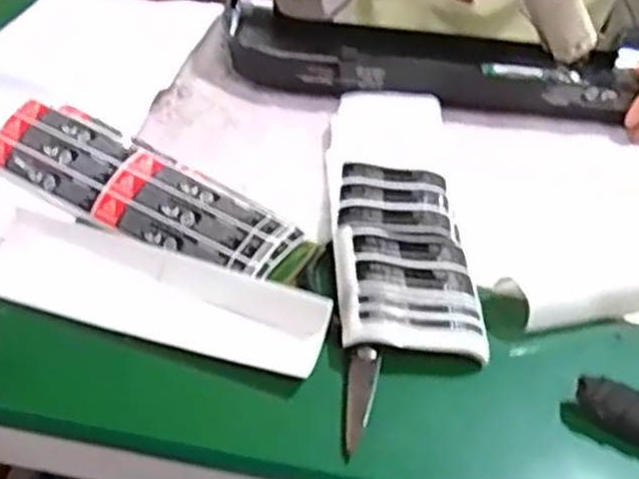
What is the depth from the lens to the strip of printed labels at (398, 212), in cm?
58.3
